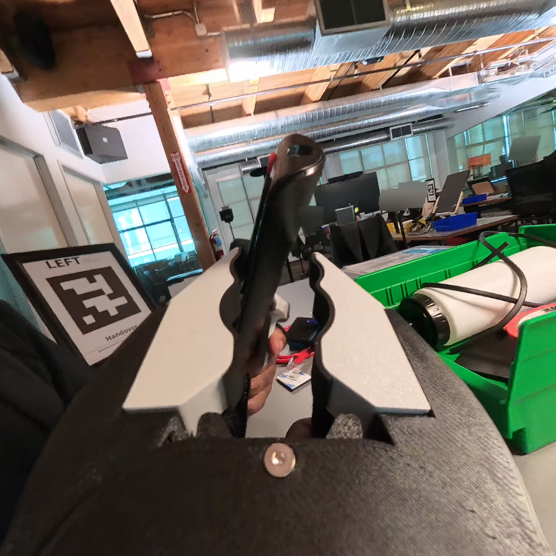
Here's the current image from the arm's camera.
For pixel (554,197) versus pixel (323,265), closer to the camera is pixel (323,265).
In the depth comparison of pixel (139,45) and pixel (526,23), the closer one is pixel (139,45).
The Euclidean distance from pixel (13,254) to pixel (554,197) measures 4.33 m.
